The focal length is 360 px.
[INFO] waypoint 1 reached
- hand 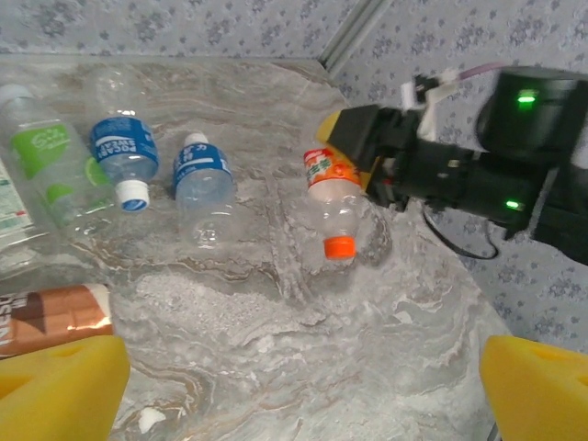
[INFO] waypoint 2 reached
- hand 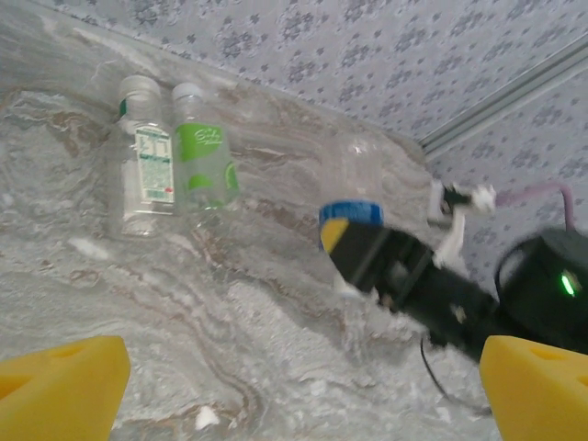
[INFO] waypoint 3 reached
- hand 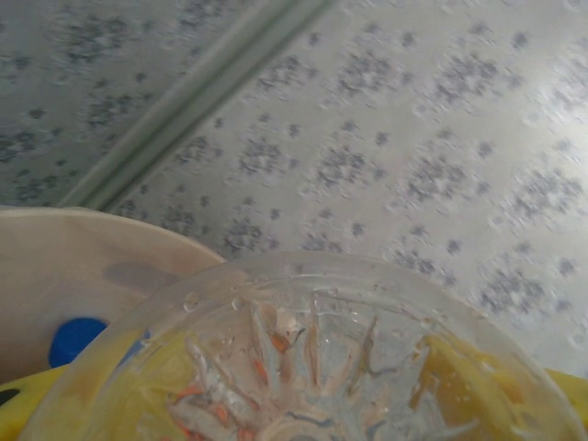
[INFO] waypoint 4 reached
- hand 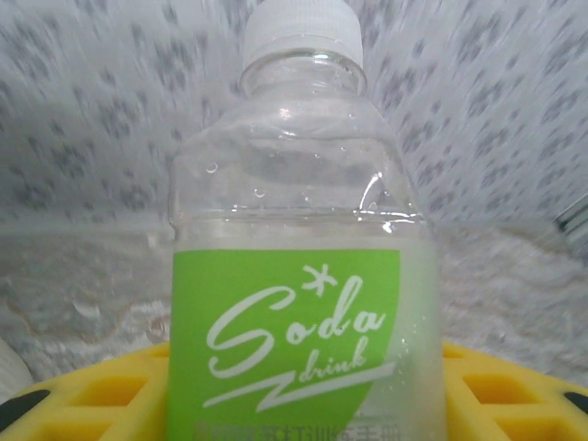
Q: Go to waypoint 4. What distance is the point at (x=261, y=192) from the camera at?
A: I'd estimate 0.067 meters.
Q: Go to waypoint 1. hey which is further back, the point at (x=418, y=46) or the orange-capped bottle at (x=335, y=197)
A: The point at (x=418, y=46).
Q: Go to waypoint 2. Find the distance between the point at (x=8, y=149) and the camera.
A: The depth is 0.300 meters.
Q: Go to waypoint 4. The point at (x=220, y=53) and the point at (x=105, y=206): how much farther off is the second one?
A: Close to 0.144 meters.
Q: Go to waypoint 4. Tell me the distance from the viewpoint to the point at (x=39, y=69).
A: About 0.311 meters from the camera.
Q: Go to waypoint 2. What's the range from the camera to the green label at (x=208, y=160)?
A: 0.354 meters, roughly.
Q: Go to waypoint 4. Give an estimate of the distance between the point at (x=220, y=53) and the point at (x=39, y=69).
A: It comes to 0.158 meters.
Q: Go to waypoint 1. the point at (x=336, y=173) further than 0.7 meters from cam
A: no
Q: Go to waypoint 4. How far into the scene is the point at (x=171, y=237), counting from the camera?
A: 0.484 meters from the camera.
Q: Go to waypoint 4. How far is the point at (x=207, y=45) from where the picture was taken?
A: 0.318 meters or so.
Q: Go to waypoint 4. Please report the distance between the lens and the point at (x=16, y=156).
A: Looks like 0.382 meters.
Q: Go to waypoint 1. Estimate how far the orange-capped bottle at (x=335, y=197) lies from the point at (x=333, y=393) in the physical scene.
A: Just about 0.230 meters.
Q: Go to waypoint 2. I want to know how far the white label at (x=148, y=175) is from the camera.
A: It's 0.304 meters away.
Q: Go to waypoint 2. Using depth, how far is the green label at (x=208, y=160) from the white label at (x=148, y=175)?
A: Roughly 0.066 meters.
